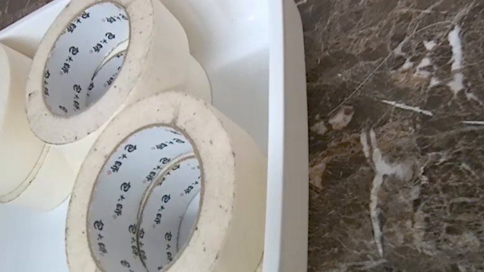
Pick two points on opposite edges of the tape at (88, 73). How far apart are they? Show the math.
Physical size ~ 12.2 cm
Opposite edges: (25, 106), (181, 26)
Size in pixels = sqrt((181 - 25)**2 + (106 - 26)**2) = 175 px
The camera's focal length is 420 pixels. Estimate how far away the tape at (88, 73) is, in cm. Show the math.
Depth = focal length * physical size / size in pixels = 420 * 12.2 / 175 = 29.3 cm
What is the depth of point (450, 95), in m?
0.23
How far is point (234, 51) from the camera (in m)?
0.32
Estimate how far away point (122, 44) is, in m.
0.32
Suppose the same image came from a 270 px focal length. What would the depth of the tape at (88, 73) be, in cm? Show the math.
Depth = focal length * physical size / size in pixels = 270 * 12.2 / 175 = 18.8 cm
